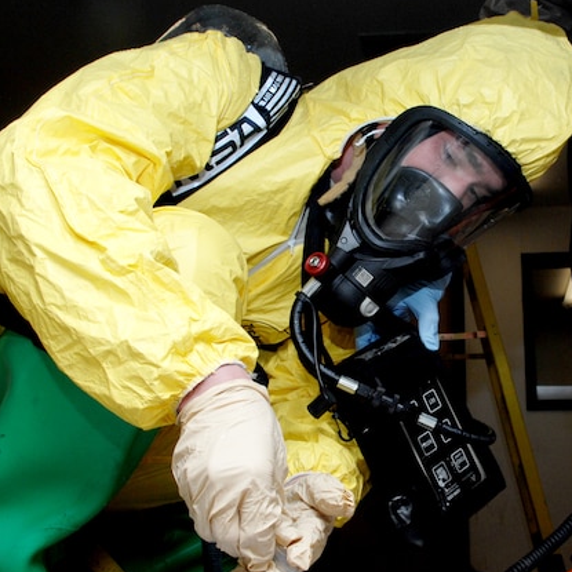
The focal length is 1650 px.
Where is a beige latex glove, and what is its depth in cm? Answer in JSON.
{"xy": [235, 476], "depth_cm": 153.5}
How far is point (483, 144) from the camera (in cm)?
184.4
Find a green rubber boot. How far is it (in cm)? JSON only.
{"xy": [17, 535], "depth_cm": 175.8}
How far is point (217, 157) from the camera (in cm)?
185.6
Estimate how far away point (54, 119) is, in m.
1.655
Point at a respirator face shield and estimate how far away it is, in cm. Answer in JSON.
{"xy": [414, 211], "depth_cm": 185.4}
